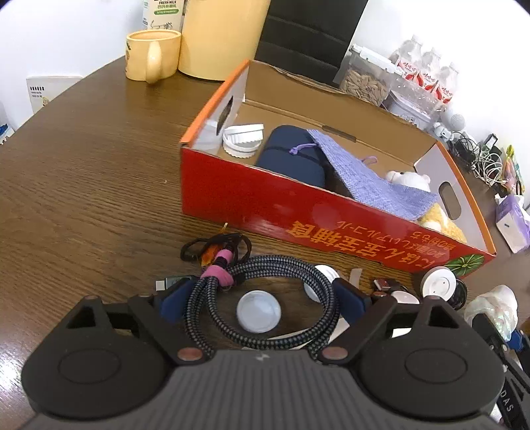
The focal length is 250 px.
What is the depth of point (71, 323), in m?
0.065
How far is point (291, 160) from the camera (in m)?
0.228
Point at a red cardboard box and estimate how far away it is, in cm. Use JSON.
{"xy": [298, 212], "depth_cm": 16.9}
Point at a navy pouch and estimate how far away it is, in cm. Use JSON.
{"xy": [291, 159], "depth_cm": 22.9}
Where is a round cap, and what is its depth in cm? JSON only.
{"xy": [258, 311], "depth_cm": 15.7}
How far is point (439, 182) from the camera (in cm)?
29.8
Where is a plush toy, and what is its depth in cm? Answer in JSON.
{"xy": [411, 180], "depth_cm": 24.2}
